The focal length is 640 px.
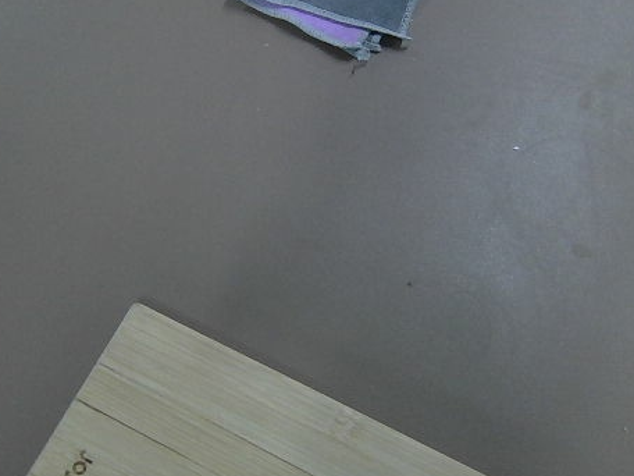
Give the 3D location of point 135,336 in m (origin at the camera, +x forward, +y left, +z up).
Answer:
(0.375, 0.105, -0.057)

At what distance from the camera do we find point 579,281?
40.0 cm

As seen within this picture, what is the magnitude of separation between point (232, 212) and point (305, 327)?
0.296 ft

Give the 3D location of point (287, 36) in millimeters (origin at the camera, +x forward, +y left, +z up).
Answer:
(468, 21, 144)

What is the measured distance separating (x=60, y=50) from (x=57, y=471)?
28.7 centimetres

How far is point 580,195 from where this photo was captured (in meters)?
0.421

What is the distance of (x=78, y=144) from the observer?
439mm

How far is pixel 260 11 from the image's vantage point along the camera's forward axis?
1.560ft

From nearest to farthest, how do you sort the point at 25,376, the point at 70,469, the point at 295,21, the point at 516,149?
the point at 70,469
the point at 25,376
the point at 516,149
the point at 295,21

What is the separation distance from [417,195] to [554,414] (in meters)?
0.159

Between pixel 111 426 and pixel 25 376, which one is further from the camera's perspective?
pixel 25 376

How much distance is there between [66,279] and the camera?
40.5 centimetres

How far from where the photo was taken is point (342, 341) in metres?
0.389

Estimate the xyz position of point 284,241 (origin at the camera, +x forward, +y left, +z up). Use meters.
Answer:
(0.413, 0.021, -0.002)

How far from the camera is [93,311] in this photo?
0.398m

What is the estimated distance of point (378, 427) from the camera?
13.94 inches

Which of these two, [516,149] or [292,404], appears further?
[516,149]

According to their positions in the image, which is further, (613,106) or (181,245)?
(613,106)

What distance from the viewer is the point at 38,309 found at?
0.398 metres

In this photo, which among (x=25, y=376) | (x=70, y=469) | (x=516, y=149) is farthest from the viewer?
(x=516, y=149)

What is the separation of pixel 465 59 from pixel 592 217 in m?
0.143

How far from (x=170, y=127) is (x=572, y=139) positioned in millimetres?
274

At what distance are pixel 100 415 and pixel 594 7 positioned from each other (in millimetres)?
437
